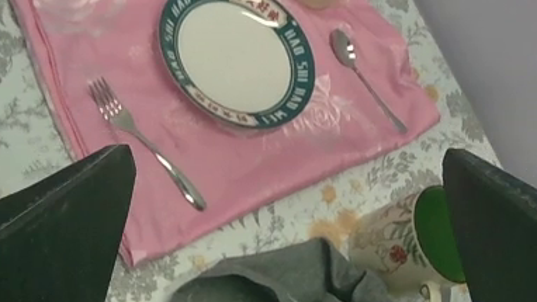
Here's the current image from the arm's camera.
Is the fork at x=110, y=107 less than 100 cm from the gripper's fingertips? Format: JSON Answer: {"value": true}
